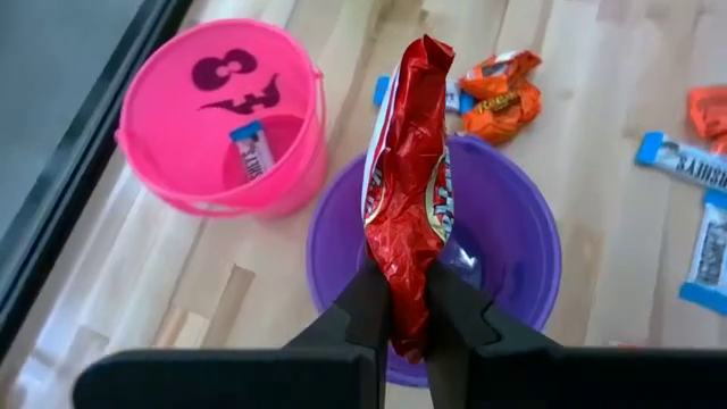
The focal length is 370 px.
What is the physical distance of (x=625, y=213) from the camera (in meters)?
0.314

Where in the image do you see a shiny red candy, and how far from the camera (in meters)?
(406,170), 0.095 meters

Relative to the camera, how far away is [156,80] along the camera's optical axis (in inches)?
11.25

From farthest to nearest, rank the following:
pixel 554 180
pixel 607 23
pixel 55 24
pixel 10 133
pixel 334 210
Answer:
pixel 55 24 → pixel 10 133 → pixel 607 23 → pixel 554 180 → pixel 334 210

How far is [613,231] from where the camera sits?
1.020 feet

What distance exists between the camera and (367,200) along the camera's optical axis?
0.320 feet

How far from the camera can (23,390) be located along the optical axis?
0.338 meters

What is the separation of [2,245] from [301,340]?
1.929 metres

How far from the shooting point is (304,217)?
349 mm

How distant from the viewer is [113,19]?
5.331 ft

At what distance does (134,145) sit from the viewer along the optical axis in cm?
26.6

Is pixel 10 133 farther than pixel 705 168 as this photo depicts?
Yes

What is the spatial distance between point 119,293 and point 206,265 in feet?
0.297

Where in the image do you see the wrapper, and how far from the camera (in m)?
(406, 298), 0.088 m

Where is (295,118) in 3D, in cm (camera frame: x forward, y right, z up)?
(36.5, -7.0, 8.8)

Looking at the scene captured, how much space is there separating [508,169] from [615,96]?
209 millimetres

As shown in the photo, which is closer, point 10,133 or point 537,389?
point 537,389

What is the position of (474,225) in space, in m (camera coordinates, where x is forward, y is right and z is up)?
(0.308, 0.090, -0.015)

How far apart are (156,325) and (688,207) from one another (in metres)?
0.482
